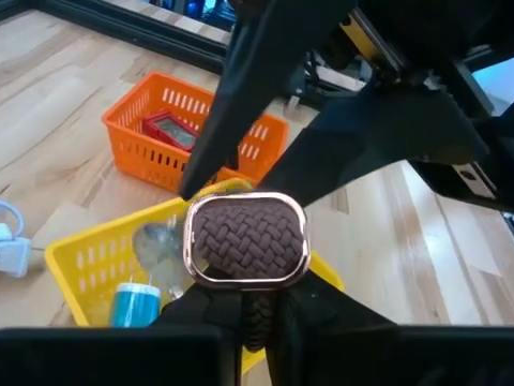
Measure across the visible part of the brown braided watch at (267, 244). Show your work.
Actual size ~ 2.7 cm
Edges: (212, 287), (304, 217)
Size in pixels = sqrt((304 - 212)**2 + (287 - 217)**2) = 116 px
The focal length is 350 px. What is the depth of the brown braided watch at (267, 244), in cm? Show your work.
Depth = focal length * actual size / size in pixels = 350 * 2.7 / 116 = 8.1 cm
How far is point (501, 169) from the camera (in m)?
0.121
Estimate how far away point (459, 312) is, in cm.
31.7
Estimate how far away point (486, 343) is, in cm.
3.5
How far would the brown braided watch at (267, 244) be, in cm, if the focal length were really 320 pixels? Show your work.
Depth = focal length * actual size / size in pixels = 320 * 2.7 / 116 = 7.4 cm
